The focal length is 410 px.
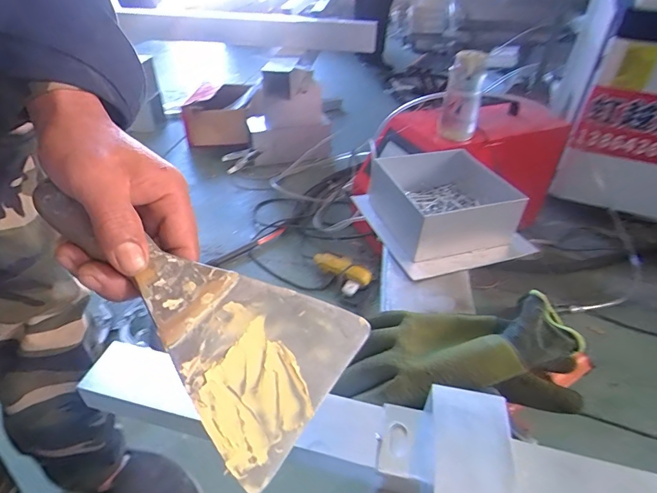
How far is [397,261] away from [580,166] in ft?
3.084

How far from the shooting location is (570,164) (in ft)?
3.950

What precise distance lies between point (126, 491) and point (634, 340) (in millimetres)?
1053

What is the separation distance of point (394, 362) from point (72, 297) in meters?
0.379

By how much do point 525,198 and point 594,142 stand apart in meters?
0.865

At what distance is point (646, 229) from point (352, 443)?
1.303 meters

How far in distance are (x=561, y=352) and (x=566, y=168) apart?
42.54 inches

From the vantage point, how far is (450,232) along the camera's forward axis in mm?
518

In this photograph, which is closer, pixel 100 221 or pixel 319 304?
pixel 100 221

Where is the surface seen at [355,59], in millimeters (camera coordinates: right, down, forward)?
(164, -1147, 2514)

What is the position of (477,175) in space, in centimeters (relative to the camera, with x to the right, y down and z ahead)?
(21.7, -10.3, 59.5)

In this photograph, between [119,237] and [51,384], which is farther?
[51,384]

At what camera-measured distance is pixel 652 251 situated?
1.188 m

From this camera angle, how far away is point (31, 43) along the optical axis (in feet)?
0.814

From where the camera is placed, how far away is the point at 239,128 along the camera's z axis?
1592mm

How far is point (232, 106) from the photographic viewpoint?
168.0cm

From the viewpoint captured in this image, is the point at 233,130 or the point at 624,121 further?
the point at 233,130

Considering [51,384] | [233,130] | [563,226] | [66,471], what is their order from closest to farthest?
[51,384] → [66,471] → [563,226] → [233,130]

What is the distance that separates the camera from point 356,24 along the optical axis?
167.2 centimetres

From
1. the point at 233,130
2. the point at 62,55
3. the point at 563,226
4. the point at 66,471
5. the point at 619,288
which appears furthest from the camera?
the point at 233,130

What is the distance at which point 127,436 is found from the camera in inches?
28.59

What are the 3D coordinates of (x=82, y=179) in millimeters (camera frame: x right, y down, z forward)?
(-138, -38, 229)

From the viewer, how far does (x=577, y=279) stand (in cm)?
117.8
